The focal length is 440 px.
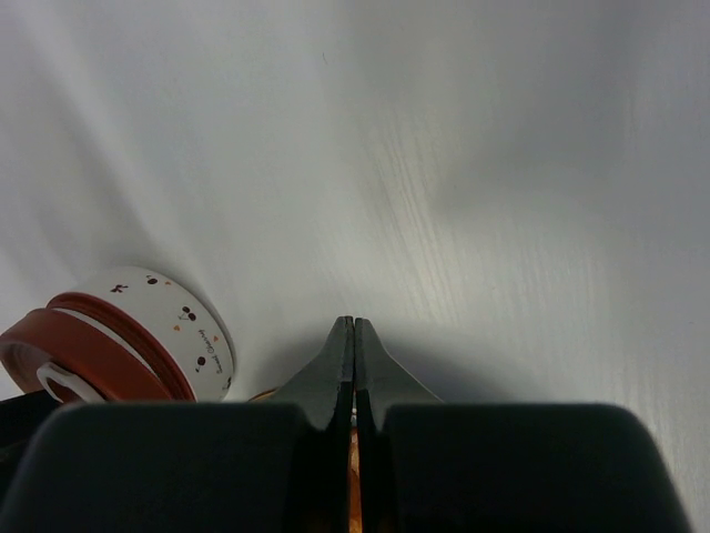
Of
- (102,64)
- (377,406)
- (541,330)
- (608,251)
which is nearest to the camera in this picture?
(377,406)

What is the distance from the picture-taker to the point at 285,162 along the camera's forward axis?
19.0 cm

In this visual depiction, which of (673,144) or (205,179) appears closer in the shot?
(673,144)

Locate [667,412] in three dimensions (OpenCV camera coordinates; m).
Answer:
(0.127, 0.058, 0.177)

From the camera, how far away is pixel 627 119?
13.4 cm

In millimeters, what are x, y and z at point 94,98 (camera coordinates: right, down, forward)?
(-132, -86, 215)

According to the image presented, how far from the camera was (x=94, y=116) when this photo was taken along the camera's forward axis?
0.724ft

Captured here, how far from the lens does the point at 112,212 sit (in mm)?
252

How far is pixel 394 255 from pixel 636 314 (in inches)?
3.80

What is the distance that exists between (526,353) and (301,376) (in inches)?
5.13

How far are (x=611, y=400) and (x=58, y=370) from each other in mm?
262

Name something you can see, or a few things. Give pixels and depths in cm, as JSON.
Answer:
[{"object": "printed white wall", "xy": [179, 317], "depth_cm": 24.3}]

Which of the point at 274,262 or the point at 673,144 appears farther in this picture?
the point at 274,262

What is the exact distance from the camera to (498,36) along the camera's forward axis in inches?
5.36

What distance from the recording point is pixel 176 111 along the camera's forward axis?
19.9 centimetres

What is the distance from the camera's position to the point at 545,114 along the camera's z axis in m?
0.14

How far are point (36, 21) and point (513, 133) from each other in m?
0.23

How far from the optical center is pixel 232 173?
8.04 inches
